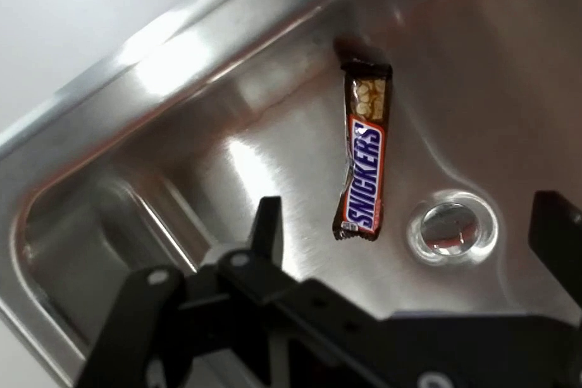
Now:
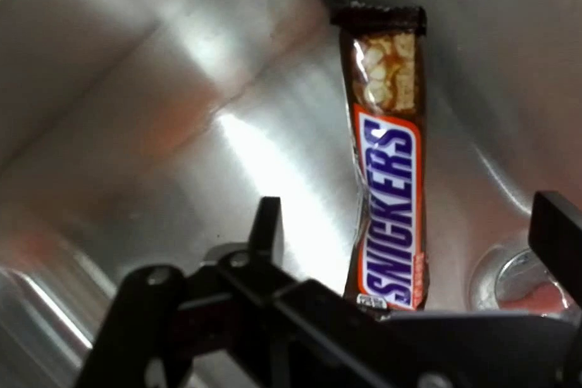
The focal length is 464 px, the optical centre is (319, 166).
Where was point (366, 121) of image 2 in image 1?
[356, 123]
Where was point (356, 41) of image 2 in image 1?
[354, 80]
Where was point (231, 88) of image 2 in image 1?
[277, 97]
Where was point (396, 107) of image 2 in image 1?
[373, 117]
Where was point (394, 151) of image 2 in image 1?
[370, 141]
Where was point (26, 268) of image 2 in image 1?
[143, 194]
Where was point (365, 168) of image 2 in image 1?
[353, 148]
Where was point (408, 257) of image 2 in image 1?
[372, 201]
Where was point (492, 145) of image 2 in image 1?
[424, 144]
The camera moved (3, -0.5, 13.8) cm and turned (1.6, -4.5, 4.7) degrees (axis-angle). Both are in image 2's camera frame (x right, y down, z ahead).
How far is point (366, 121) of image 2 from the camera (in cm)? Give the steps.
In image 1: (356, 123)
Lens distortion: small
Corrected for the turn = (356, 123) rotated by (-1.6, 4.5, -4.7) degrees = (390, 131)
Disparity in x = 390 − 366 = 24 px
Pixels from centre = 390 − 319 = 71 px
Depth = (focal length × move right − pixels from centre × move ahead) / disparity = (464 × 3 − 71 × 13.8) / 24 = (1392 − 979.8) / 24 = 412.2 / 24 = 17.2 cm
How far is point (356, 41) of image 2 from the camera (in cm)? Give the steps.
In image 1: (354, 80)
Lens distortion: small
Corrected for the turn = (354, 80) rotated by (-1.6, 4.5, -4.7) degrees = (384, 89)
Disparity in y = 89 − 41 = 48 px
Pixels from centre = 89 − 166 = -77 px
Depth = (focal length × move down − pixels from centre × move ahead) / disparity = (464 × (-0.5) − (-77) × 13.8) / 48 = (-232 − (-1062.6)) / 48 = 830.6 / 48 = 17.3 cm
